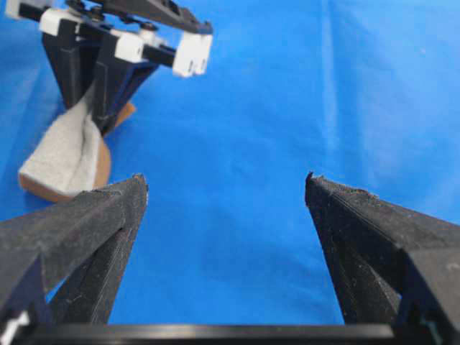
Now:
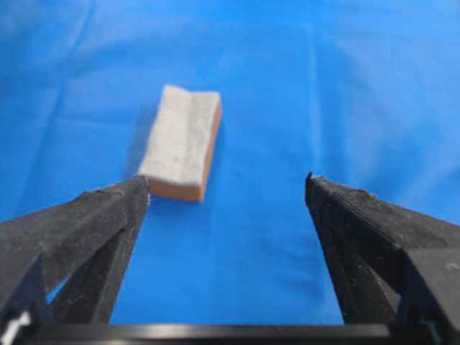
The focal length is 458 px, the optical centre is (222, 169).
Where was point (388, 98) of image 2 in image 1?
[411, 82]
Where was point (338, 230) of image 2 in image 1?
on the gripper
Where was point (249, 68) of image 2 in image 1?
[255, 42]
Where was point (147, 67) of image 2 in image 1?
hidden
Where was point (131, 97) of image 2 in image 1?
hidden
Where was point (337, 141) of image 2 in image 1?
[352, 130]
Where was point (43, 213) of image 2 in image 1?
on the gripper
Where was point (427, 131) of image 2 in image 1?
[453, 121]
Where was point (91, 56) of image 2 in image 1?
hidden
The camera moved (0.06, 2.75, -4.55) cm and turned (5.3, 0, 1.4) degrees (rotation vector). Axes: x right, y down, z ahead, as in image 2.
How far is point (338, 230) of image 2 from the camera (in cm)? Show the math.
Match in image 1: it moves with the camera, so can't triangulate
Depth by eye ≈ 13.1 cm
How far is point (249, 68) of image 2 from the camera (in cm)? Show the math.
Match in image 1: (255, 42)
Lens distortion: small
With the camera's turn undone = (255, 42) rotated by (-5.3, 0, -1.4) degrees = (252, 86)
Disparity in y = 86 − 68 = 18 px
Pixels from centre = 86 − 169 = -83 px
Depth = (focal length × move down − pixels from centre × move ahead) / disparity = (458 × 2.75 − (-83) × (-4.55)) / 18 = (1259.5 − 377.65) / 18 = 881.85 / 18 = 49.0 cm
